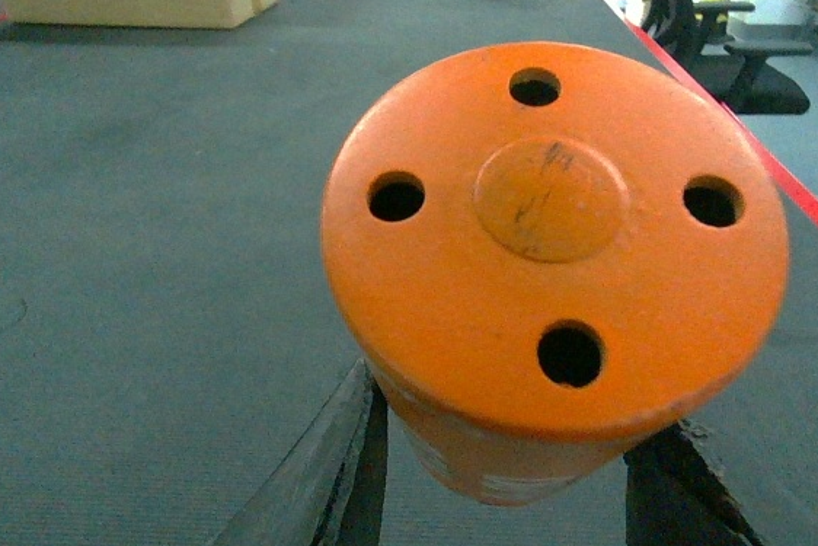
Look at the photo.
- Can I get the width of the orange cap at (555, 255)? Reply in plain English.
- Approximately 0.050 metres.
